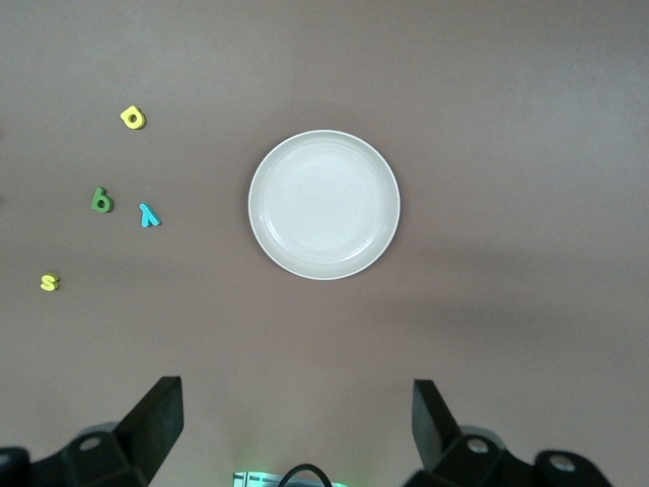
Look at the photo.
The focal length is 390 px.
Camera-wise, pixel (125, 292) or pixel (441, 421), which is closer?

Pixel (441, 421)

Let me know the depth of pixel (442, 137). Measure in cm. Round it.

Around 51 cm

Quick one: depth of pixel (86, 238) in cm? Round it.

Around 56 cm

How far does pixel (442, 137) sit from pixel (351, 386) in cm? Round it.

Around 39 cm

Find the distance between pixel (351, 386) and the camera. Measure in cm. Round it.

Around 61 cm

